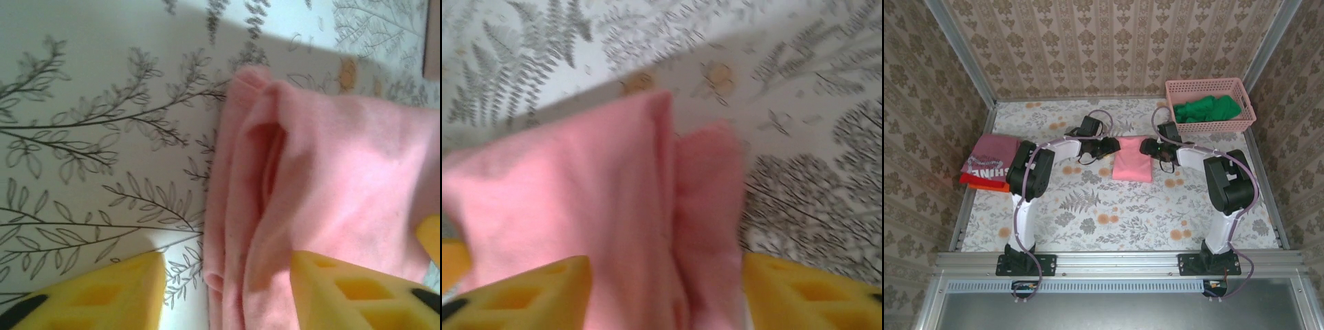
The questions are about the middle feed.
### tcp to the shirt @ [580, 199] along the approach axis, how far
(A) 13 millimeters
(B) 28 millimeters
B

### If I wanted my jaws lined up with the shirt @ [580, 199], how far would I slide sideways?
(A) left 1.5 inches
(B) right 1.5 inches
A

